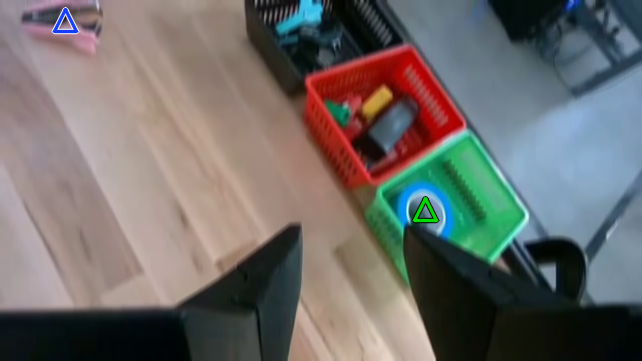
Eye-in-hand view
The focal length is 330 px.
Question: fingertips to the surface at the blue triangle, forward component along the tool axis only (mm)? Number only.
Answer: 204

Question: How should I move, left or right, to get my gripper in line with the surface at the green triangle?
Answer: right

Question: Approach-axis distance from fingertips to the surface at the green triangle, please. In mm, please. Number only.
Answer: 169

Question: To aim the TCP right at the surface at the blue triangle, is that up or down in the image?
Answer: up

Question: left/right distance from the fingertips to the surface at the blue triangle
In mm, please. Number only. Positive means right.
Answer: -229

